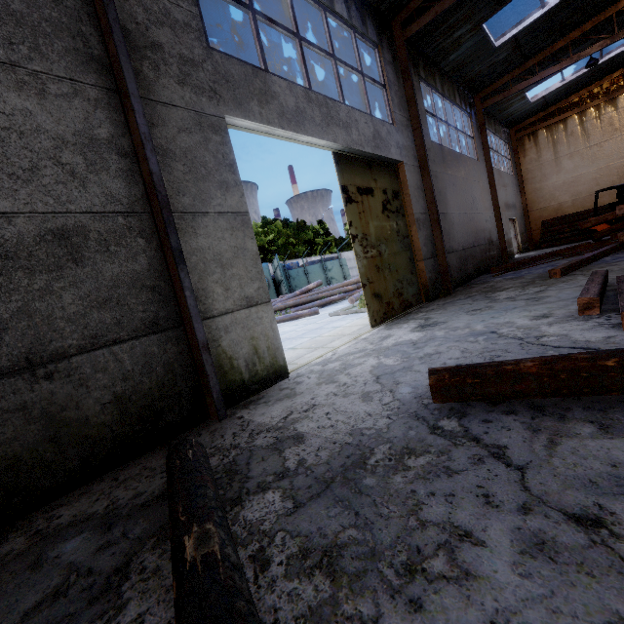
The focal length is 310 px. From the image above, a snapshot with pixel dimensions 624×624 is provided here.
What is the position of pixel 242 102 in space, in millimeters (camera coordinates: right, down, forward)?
(-1041, -3124, 4660)

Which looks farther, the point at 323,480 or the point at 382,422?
the point at 382,422

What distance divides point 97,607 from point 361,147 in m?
7.75

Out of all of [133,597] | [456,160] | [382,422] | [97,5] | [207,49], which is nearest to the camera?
[133,597]

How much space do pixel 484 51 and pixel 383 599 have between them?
1594cm

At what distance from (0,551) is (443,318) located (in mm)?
6540

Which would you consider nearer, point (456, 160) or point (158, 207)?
point (158, 207)

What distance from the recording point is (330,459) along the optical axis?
2.36 m

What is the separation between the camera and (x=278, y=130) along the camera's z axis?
5.20 metres

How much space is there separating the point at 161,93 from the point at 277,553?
476cm

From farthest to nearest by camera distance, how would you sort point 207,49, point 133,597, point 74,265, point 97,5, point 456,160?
1. point 456,160
2. point 207,49
3. point 97,5
4. point 74,265
5. point 133,597

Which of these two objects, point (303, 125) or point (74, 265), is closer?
point (74, 265)

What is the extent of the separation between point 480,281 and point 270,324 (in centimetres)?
895

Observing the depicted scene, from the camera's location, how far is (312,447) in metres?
2.60

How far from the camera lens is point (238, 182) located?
446cm

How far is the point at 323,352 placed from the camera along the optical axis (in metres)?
6.28

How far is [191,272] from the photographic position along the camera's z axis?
12.5ft

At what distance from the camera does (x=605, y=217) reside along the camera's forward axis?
10.4 metres

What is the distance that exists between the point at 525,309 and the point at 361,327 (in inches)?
142

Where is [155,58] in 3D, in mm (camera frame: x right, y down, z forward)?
(-1893, -3060, 3773)

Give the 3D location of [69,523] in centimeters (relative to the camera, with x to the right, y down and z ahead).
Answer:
(-182, 158, 234)

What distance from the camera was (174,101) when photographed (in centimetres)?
389

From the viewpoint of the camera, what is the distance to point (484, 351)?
3.87 m
